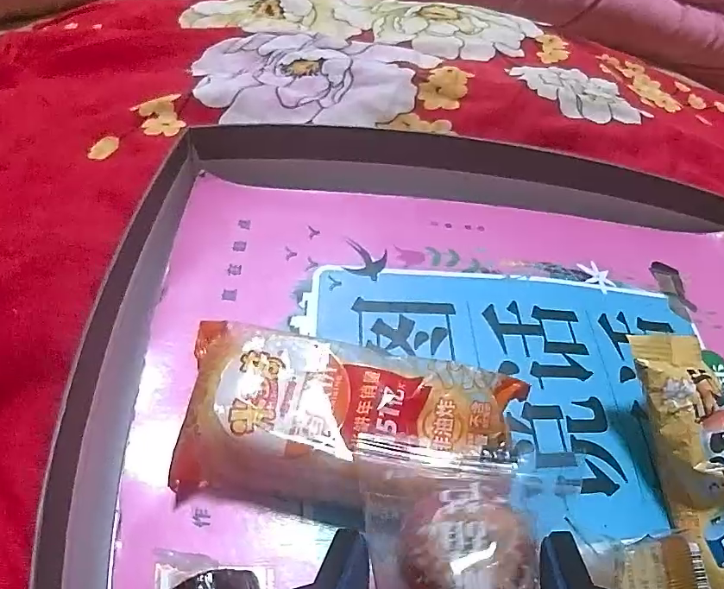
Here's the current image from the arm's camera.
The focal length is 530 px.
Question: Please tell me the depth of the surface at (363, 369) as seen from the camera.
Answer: Approximately 14.7cm.

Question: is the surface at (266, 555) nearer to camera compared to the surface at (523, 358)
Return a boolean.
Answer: true

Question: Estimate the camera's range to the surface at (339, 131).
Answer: Estimated at 23.5cm.

